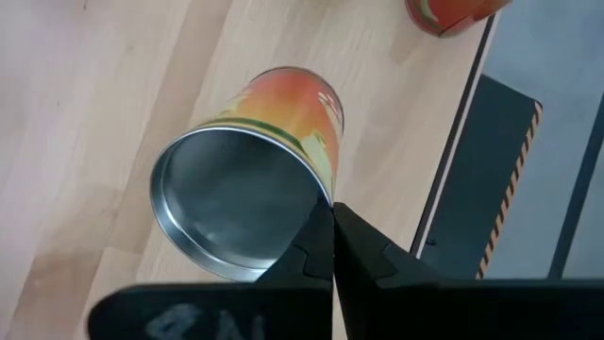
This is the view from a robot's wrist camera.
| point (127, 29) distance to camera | 24.8 centimetres |
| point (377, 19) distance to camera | 23.4 centimetres |
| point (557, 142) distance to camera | 117.5 centimetres |
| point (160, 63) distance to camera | 25.3 centimetres |
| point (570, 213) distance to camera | 119.4 centimetres |
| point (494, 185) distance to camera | 112.9 centimetres |
